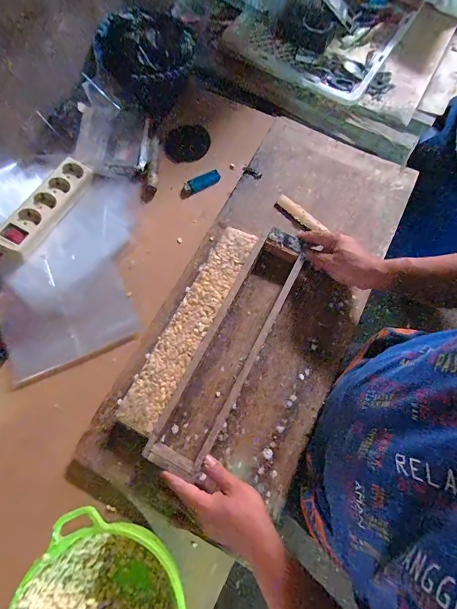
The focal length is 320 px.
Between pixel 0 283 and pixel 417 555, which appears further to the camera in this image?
pixel 0 283

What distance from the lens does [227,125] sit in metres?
0.705

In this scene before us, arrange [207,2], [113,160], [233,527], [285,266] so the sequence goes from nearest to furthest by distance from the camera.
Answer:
1. [233,527]
2. [285,266]
3. [113,160]
4. [207,2]

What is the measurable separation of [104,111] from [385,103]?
62.6cm

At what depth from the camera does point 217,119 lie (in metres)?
0.708

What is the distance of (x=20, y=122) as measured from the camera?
0.630 meters

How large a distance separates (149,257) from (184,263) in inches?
2.75

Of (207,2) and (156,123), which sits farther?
(207,2)

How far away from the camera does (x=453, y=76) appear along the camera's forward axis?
78.3cm

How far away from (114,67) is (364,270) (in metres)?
0.655

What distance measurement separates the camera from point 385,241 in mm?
605

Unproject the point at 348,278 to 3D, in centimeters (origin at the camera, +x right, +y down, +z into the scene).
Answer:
(18.8, -4.1, 50.0)

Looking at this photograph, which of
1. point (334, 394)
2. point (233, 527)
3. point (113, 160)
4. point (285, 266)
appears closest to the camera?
point (233, 527)

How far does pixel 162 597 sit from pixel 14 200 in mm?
720

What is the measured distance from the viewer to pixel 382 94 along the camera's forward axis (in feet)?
2.396

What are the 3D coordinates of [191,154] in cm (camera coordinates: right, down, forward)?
(-7.9, -32.1, 69.1)

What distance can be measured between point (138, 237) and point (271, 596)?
585 mm

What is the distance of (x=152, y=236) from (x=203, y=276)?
16.8 cm

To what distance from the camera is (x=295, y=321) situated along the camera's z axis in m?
0.568

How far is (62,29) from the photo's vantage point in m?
0.607

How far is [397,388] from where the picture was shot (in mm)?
301

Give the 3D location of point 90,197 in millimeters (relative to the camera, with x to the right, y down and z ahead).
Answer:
(-280, -218, 661)

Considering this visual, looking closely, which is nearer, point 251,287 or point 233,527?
point 233,527
